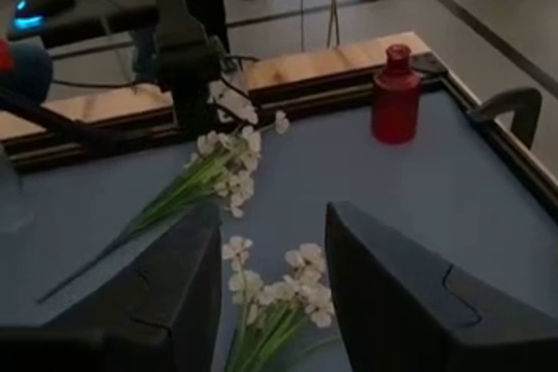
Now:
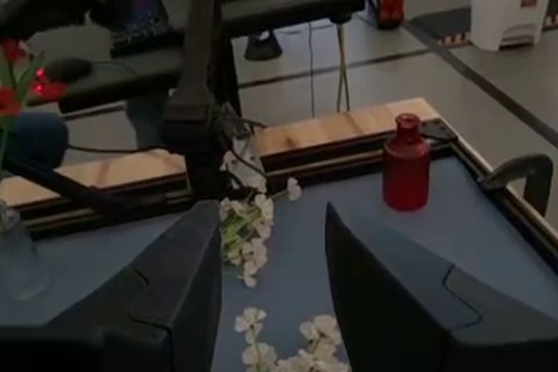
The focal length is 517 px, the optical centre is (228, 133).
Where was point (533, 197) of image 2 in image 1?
[520, 130]
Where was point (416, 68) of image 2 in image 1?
[408, 7]
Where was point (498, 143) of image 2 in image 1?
[488, 80]
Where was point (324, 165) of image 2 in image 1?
[312, 99]
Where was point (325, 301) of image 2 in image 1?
[312, 231]
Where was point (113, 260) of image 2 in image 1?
[100, 193]
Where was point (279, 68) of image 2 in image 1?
[269, 7]
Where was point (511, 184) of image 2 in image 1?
[499, 117]
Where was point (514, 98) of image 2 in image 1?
[505, 39]
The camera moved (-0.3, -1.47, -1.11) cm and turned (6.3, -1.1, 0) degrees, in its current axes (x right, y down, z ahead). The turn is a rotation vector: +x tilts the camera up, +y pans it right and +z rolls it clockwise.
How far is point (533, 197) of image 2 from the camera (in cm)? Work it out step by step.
Match in image 1: (520, 130)
Lens distortion: small
With the camera's turn undone = (520, 130) rotated by (-6.3, 1.1, 0) degrees = (535, 187)
Parallax in y = 187 - 197 = -10 px
Pixels from centre = 187 - 133 = 54 px
Depth = (focal length * move down - pixels from centre * move ahead) / parallax = (517 * (-1.47) - 54 * (-1.11)) / (-10) = (-759.99 - (-59.94)) / (-10) = -700.05 / (-10) = 70.0 cm
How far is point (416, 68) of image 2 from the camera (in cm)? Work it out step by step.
Match in image 1: (408, 7)
Lens distortion: small
With the camera's turn undone = (408, 7) rotated by (-6.3, 1.1, 0) degrees = (415, 65)
Parallax in y = 65 - 68 = -3 px, too small to triangulate
Estimated depth ≈ 286.1 cm
